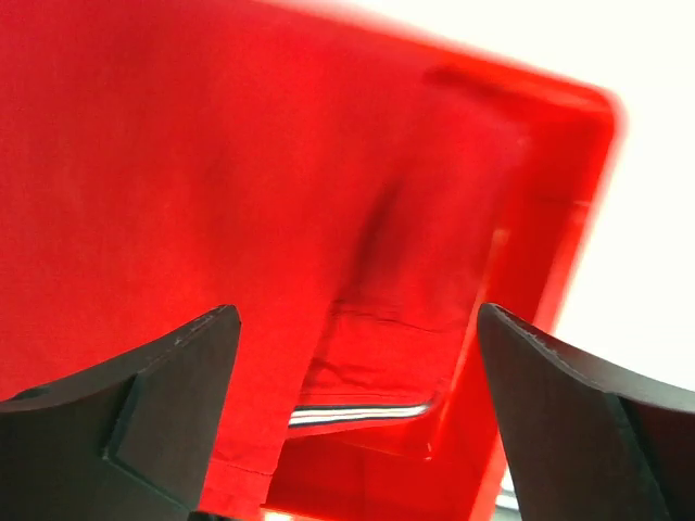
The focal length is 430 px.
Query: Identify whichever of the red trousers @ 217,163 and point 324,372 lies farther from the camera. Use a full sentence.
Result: Comparing point 324,372 and the red trousers @ 217,163, the more distant object is point 324,372.
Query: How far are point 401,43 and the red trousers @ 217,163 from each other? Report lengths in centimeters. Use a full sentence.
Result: Taking depth into account, point 401,43 and the red trousers @ 217,163 are 10 cm apart.
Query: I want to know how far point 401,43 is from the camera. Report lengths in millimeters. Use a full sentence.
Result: Measured from the camera, point 401,43 is 198 mm away.
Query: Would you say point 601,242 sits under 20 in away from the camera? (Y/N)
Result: Y.
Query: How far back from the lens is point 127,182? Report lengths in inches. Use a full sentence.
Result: Point 127,182 lies at roughly 7 in from the camera.
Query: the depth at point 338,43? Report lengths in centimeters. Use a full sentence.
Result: Point 338,43 lies at roughly 17 cm from the camera.
